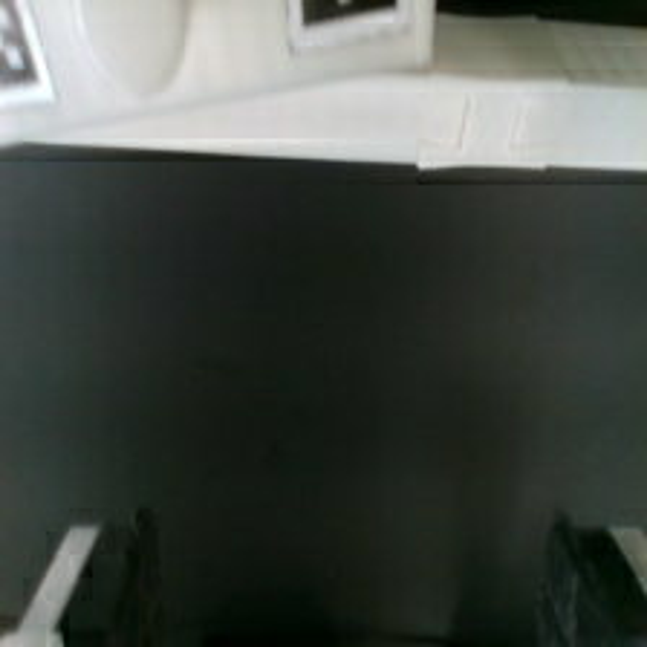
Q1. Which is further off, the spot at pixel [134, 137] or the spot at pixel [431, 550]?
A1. the spot at pixel [431, 550]

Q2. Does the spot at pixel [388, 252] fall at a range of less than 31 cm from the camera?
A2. yep

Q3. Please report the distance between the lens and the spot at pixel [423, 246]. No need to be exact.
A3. 23 cm

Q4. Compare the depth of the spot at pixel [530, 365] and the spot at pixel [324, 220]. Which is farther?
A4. the spot at pixel [530, 365]

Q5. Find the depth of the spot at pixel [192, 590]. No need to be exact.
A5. 34 cm

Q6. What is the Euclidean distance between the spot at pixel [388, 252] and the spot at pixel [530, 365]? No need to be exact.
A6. 10 cm

